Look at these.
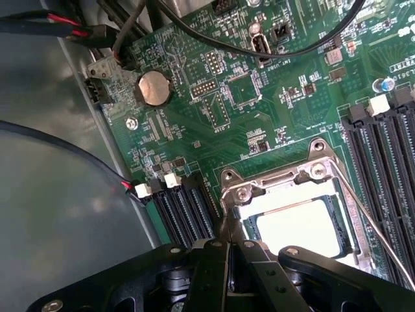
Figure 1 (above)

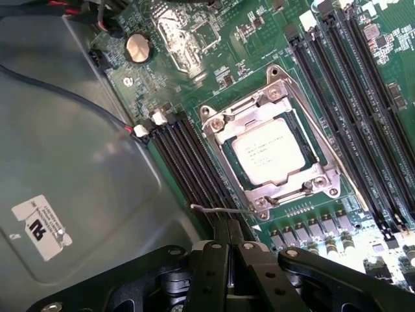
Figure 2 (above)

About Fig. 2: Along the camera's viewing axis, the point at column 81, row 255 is 13.8 centimetres out.
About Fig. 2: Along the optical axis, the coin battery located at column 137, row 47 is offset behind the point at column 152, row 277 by 10.1 centimetres.
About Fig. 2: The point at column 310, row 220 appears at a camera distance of 19.6 centimetres.
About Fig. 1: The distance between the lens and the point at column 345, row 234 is 15.4 centimetres.
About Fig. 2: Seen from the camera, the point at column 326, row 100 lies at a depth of 16.6 centimetres.
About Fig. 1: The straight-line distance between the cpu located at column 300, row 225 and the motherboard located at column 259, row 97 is 8.0 centimetres.
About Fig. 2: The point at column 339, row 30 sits 15.0 centimetres from the camera.
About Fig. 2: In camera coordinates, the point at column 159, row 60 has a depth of 19.6 centimetres.
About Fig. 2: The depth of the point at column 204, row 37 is 18.1 centimetres.
